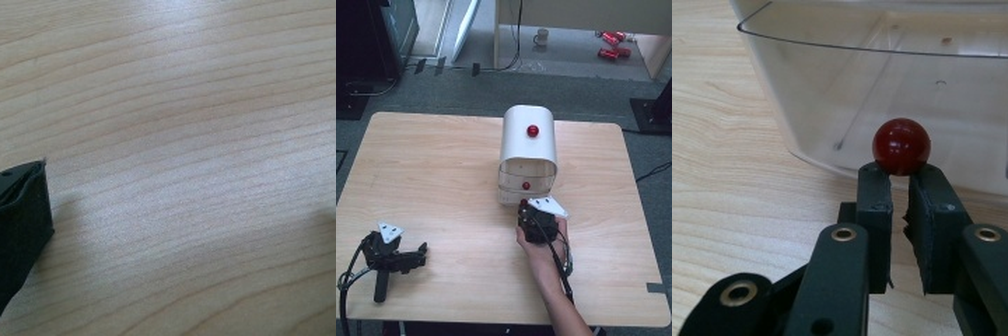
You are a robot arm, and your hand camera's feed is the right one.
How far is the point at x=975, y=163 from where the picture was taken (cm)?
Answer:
16.4 centimetres
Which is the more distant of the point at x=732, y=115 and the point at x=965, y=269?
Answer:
The point at x=732, y=115
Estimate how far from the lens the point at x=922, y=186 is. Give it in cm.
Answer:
8.8 centimetres
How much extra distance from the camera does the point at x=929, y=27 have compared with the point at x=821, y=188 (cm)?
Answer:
7.8 centimetres
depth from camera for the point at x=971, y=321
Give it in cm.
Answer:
6.3 centimetres
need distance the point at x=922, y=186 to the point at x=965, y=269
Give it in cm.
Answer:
2.7 centimetres
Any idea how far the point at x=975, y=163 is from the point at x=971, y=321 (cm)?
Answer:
11.7 centimetres
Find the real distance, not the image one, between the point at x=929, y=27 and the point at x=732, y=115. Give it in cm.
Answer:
17.7 centimetres
